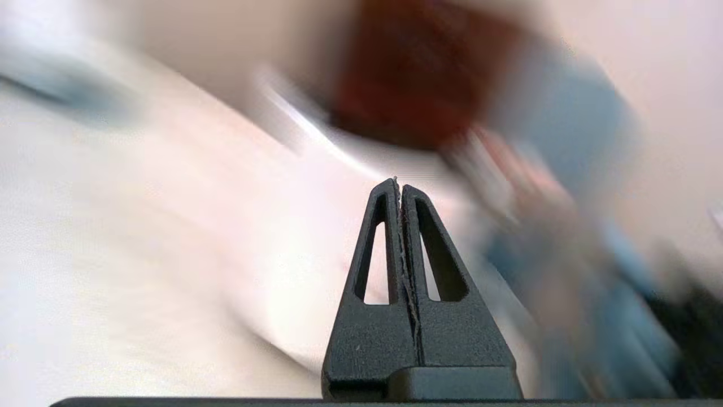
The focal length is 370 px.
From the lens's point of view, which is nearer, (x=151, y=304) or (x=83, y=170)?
(x=151, y=304)

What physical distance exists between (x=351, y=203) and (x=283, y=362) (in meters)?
0.189

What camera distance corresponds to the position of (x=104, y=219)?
434 millimetres

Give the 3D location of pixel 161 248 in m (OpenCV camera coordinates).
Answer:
(-0.229, 0.047, 0.422)

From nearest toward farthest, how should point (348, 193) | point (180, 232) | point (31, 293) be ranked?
point (348, 193) → point (31, 293) → point (180, 232)

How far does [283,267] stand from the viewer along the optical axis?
306 millimetres

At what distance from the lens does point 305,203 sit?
10.65 inches

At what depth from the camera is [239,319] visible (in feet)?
1.239

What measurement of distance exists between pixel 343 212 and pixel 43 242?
0.341 metres

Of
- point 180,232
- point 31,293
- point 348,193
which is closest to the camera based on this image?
point 348,193

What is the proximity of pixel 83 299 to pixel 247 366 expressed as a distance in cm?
16.8

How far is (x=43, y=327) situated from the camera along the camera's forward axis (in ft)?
1.033

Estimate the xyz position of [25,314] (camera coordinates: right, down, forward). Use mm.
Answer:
(-292, 93, 319)

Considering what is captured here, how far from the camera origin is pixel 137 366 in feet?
1.023

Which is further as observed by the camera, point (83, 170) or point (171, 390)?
point (83, 170)

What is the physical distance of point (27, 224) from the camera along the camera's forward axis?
39.5 centimetres

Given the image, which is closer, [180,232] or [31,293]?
[31,293]

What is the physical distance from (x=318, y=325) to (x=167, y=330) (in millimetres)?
144

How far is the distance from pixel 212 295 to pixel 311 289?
0.146m

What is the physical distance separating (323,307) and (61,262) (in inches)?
10.90

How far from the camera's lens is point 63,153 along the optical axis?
491mm

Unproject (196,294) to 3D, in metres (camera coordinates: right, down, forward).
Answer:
(-0.173, 0.091, 0.386)

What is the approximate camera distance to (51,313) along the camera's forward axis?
1.069 feet
